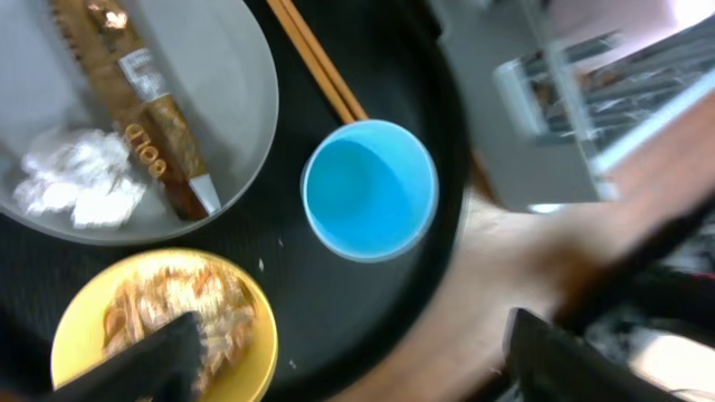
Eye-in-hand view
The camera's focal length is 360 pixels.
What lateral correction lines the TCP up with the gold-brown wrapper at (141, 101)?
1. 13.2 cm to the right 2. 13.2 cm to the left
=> 2
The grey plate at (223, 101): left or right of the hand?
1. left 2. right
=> 1
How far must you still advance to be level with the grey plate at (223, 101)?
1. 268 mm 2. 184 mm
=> 2
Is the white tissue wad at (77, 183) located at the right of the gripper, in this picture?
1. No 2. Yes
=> 1
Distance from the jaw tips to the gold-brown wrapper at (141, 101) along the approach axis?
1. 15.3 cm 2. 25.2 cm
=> 1
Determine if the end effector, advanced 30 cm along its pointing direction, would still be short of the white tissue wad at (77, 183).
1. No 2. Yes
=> 1
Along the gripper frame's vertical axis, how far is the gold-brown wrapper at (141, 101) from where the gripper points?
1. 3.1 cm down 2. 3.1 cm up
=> 2
